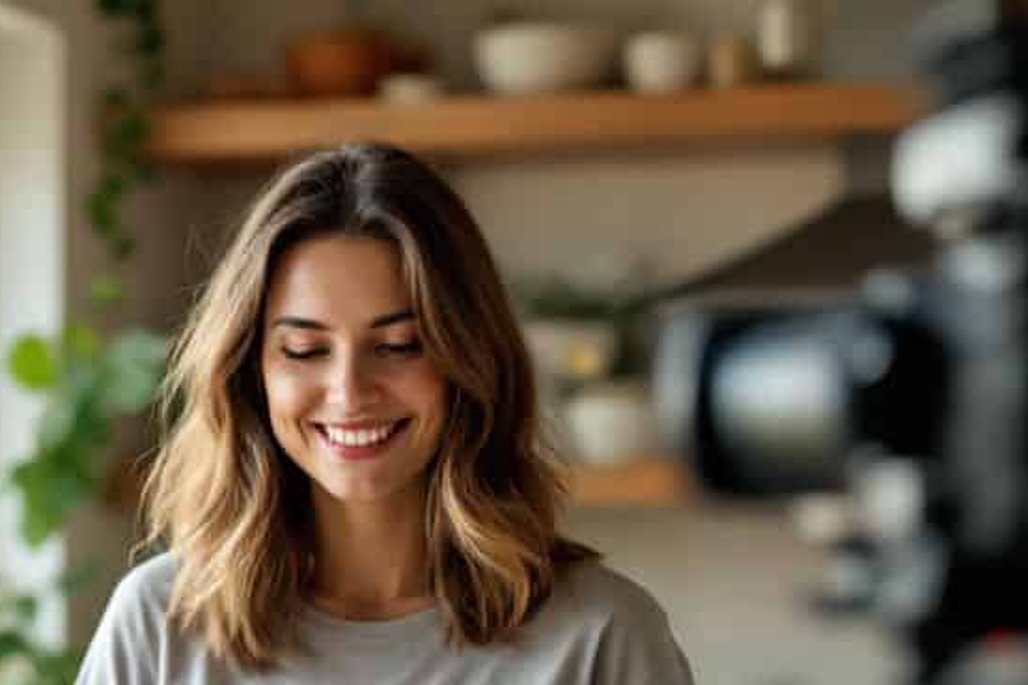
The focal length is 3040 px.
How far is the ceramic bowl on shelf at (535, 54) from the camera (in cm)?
386.9
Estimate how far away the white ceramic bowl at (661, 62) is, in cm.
382.2
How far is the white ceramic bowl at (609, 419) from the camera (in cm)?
391.4
